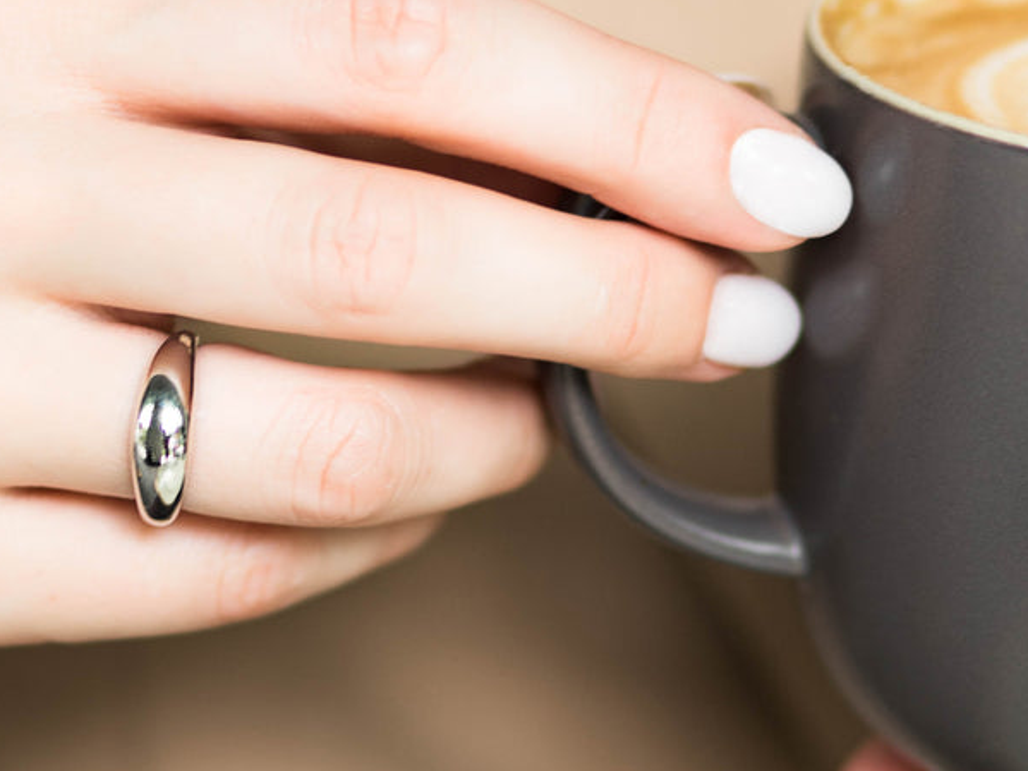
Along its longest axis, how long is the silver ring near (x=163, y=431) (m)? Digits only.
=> 0.019
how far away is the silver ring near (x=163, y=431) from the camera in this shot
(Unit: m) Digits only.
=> 0.231
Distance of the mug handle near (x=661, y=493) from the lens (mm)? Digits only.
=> 256
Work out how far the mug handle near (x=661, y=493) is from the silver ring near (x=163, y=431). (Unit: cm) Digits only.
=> 5.7
